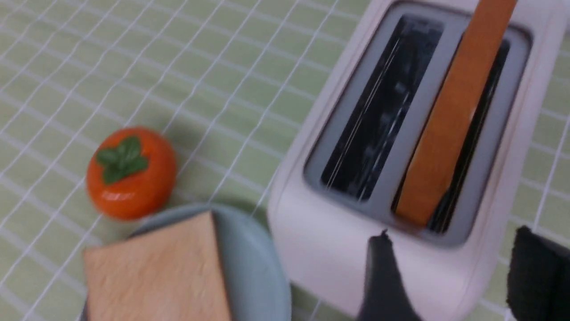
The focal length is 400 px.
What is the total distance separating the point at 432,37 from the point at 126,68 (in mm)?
441

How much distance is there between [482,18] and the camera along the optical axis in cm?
20.5

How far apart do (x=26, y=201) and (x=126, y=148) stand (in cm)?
19.0

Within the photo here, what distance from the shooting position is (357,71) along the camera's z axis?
270 millimetres

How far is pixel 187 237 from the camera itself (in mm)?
377

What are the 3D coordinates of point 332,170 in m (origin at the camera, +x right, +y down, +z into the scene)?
(0.023, 0.002, 0.238)

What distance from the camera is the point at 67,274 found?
432 millimetres

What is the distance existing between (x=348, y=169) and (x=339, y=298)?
0.110 meters

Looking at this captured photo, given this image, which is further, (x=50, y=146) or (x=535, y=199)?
(x=50, y=146)

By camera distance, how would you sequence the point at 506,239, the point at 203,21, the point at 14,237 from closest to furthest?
the point at 506,239 → the point at 14,237 → the point at 203,21

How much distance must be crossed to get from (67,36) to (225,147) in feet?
1.064

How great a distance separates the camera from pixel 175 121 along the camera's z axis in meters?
0.503

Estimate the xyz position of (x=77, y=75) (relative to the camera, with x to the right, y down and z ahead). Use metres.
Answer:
(-0.293, -0.125, 0.552)

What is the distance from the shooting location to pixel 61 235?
1.490 ft

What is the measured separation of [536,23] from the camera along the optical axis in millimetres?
251

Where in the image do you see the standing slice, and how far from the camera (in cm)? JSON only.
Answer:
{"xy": [449, 125], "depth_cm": 18.1}

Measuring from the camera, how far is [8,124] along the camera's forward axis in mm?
534

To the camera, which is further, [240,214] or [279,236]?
[240,214]
